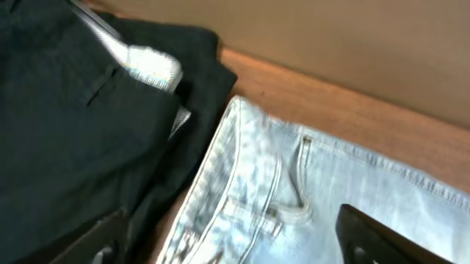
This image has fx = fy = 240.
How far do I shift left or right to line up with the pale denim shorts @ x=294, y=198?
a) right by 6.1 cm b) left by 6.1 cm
a
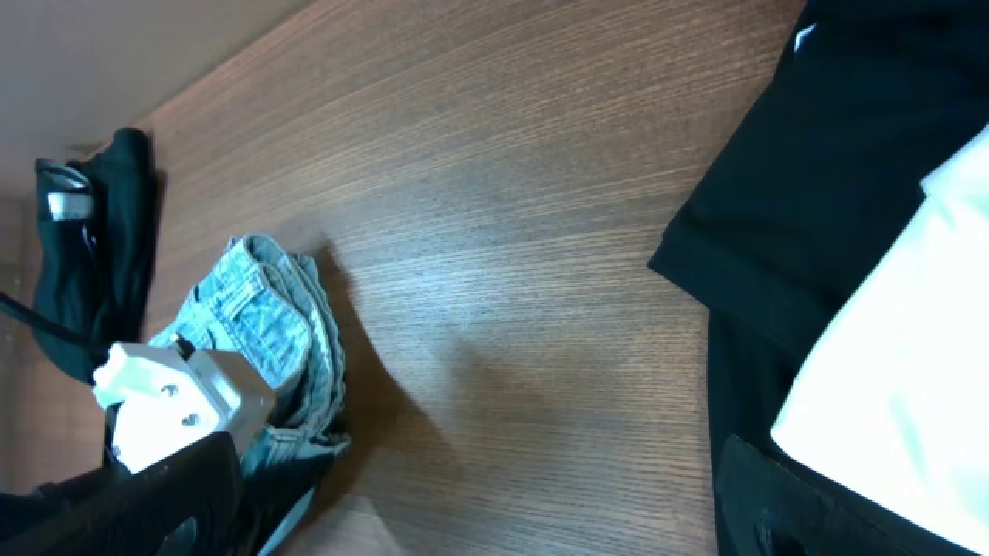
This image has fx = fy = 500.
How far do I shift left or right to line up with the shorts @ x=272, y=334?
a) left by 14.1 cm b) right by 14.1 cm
a
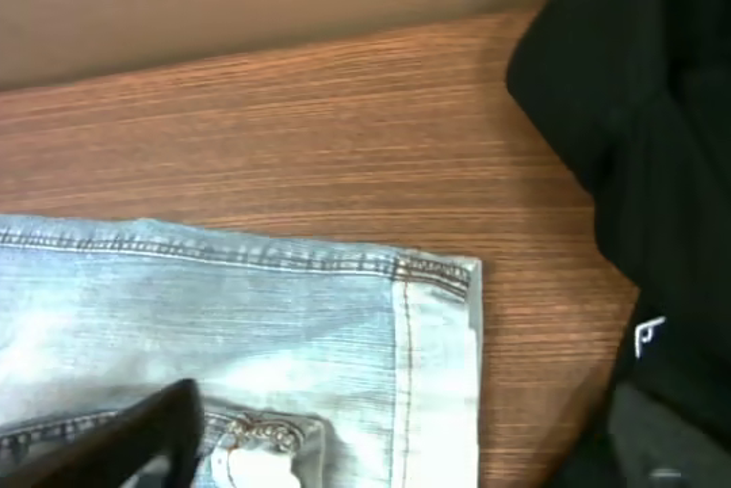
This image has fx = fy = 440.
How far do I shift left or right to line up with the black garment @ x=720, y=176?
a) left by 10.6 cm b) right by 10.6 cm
b
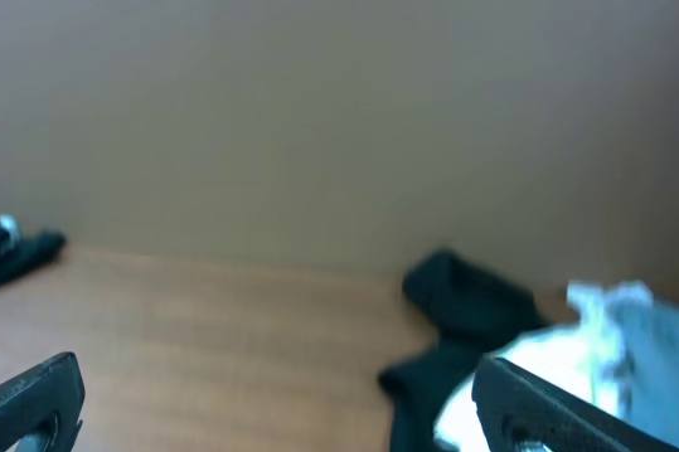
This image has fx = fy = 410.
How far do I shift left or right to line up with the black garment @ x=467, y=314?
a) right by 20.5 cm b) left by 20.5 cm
a
